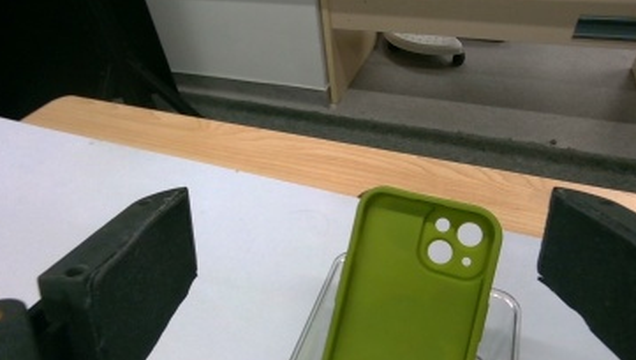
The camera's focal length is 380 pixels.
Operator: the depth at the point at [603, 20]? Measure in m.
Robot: About 1.033 meters from the camera.
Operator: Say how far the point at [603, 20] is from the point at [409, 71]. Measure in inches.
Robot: About 32.2 inches apart.
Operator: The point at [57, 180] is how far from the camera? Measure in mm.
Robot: Somewhere near 427 millimeters.
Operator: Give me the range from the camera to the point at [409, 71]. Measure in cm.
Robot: The depth is 175.9 centimeters.
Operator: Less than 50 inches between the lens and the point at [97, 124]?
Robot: Yep.
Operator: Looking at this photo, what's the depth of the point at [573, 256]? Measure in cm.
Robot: Roughly 8.1 centimeters.
